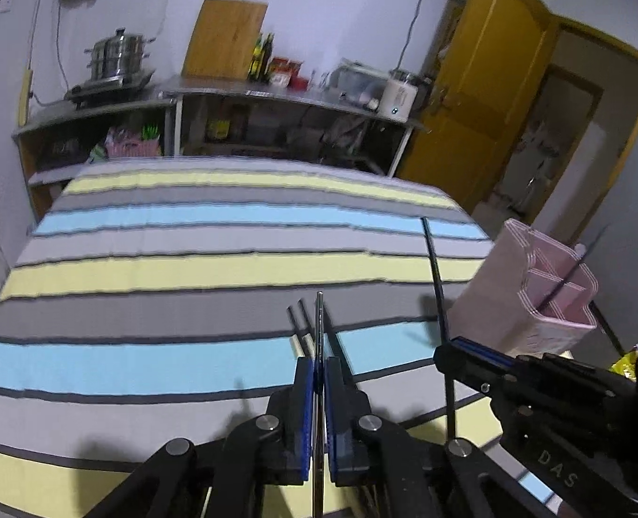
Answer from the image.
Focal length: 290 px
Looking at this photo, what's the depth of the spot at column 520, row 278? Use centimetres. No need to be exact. Roughly 20 centimetres.
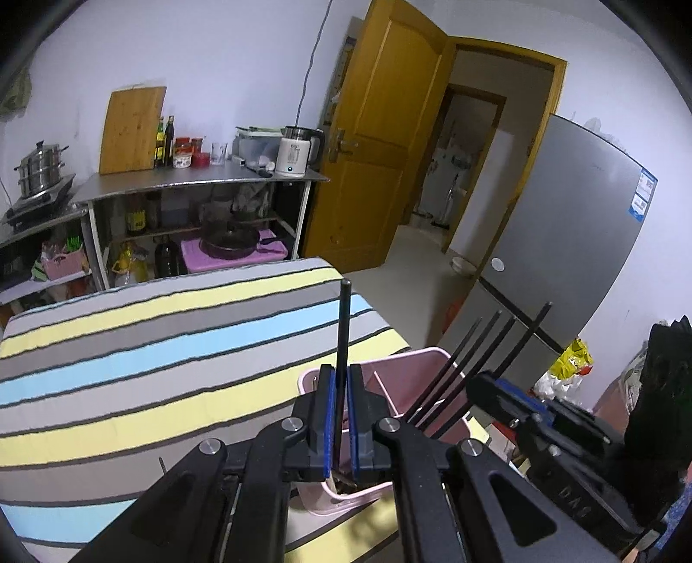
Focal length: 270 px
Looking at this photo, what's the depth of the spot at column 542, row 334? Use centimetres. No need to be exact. Roughly 81 centimetres.
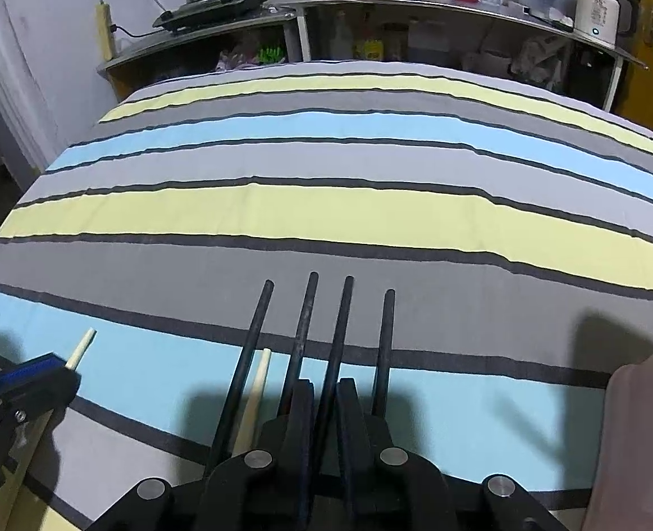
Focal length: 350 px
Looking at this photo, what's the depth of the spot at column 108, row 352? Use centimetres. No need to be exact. Roughly 14 centimetres.
